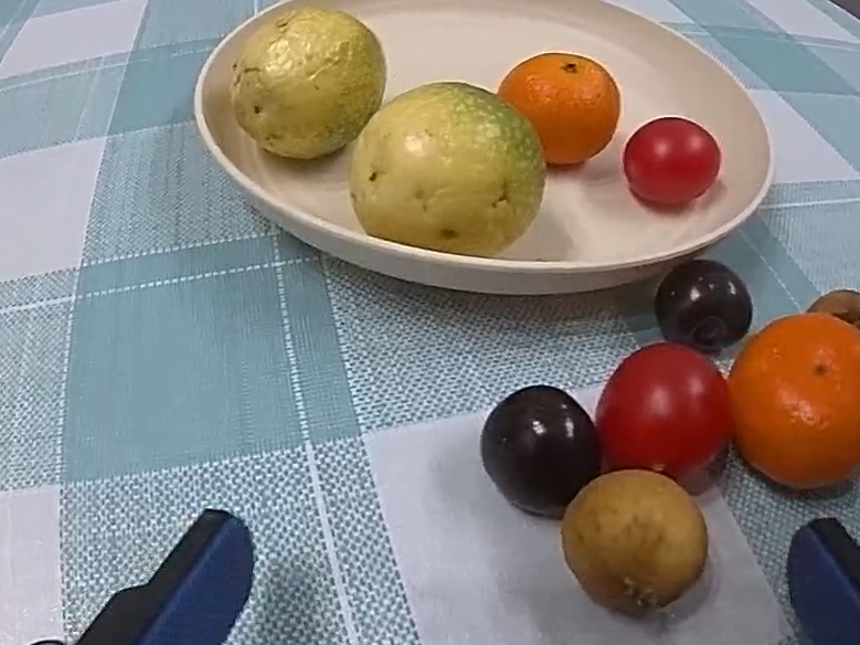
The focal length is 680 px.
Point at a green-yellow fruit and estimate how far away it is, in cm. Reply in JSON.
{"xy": [446, 169], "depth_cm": 14.9}
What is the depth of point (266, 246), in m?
0.186
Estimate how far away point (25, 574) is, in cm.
11.1
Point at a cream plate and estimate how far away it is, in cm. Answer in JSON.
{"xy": [439, 24], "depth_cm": 27.8}
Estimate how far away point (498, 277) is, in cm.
15.7
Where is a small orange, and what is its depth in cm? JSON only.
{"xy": [808, 383], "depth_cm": 13.8}
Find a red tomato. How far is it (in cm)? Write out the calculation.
Position in the image: (667, 403)
Endpoints: (599, 402), (731, 418)
Size in the image = √((731 - 599)² + (418 - 402)²) = 133 px
Actual size ≈ 2.9 cm
Distance from the camera = focal length · actual size / size in the image = 680 · 2.9 / 133 = 14.8 cm
